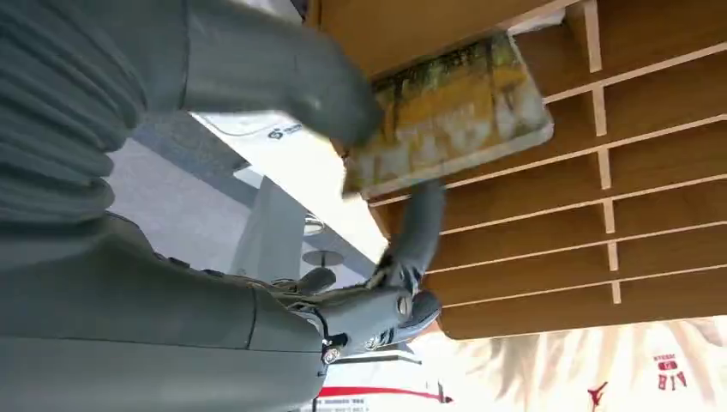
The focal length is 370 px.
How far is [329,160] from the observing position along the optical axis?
305mm

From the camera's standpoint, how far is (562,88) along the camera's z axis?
0.423 ft

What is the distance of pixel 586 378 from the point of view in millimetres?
655

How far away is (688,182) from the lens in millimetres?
142

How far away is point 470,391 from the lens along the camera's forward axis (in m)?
0.679

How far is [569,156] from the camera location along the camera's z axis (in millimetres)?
144

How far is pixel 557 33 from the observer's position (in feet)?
0.457
